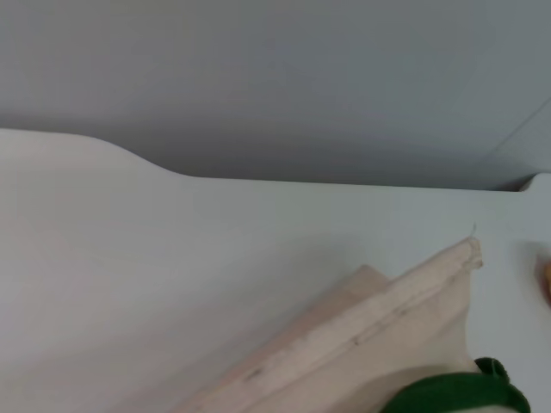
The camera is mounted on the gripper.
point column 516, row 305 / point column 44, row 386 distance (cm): 30.5
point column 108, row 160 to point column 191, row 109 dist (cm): 5.9
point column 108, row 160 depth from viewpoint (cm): 31.1
